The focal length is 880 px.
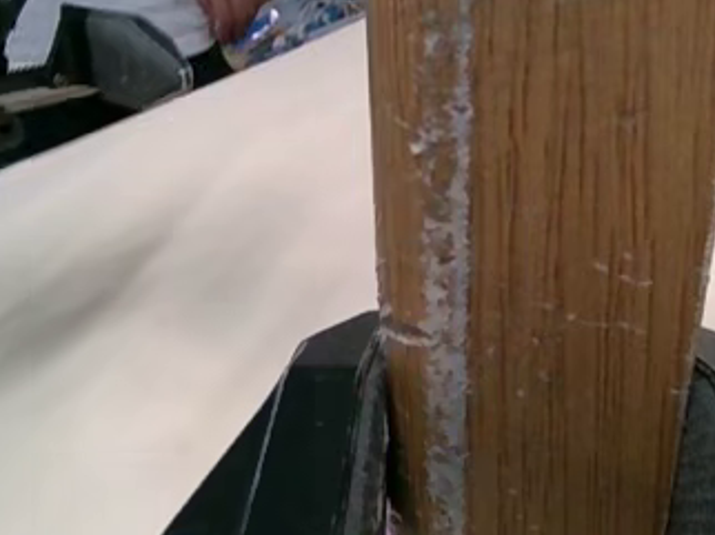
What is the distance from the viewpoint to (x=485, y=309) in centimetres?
7.1

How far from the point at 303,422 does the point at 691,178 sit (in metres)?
0.037

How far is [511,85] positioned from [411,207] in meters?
0.013

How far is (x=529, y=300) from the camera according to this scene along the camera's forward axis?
71 mm

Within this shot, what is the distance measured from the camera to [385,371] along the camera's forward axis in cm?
7.9

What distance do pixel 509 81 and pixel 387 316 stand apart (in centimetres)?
2.3

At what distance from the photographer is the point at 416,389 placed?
75 millimetres

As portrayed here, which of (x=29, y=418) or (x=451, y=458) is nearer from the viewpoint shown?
(x=451, y=458)

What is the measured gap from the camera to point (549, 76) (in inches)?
2.62

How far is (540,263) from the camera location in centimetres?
7.0

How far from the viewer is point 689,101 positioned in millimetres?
66

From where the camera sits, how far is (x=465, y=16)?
0.066 m

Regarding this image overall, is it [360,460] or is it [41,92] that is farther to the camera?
[41,92]

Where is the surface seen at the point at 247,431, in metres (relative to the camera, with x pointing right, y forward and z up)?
(-0.008, 0.070, -0.013)

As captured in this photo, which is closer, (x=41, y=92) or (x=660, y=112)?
(x=660, y=112)

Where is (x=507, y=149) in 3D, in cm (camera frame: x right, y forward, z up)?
(1.2, 6.8, 0.9)

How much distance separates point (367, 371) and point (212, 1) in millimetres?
958

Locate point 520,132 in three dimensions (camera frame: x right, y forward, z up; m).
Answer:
(0.013, 0.068, 0.011)

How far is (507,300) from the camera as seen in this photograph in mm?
71
